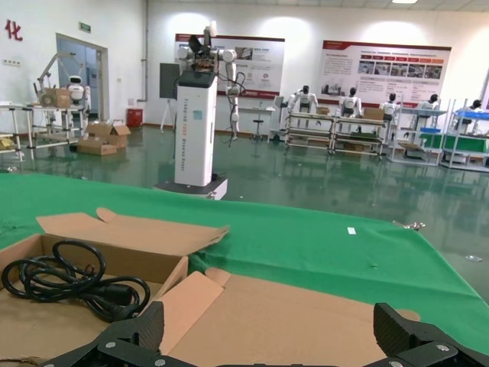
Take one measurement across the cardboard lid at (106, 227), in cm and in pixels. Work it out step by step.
Real size ≈ 33.2 cm
Endpoints: (38, 217), (213, 243)
Size in the image = sqrt((213 - 38)^2 + (243 - 217)^2) = 177 px
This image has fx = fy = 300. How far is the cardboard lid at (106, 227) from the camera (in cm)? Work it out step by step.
Distance = focal length * real size / size in the image = 300 * 33.2 / 177 = 56.3 cm
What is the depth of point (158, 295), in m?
0.35
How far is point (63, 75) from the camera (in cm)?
539.2
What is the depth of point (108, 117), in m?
6.39
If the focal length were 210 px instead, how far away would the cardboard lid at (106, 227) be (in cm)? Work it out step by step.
Distance = focal length * real size / size in the image = 210 * 33.2 / 177 = 39.4 cm
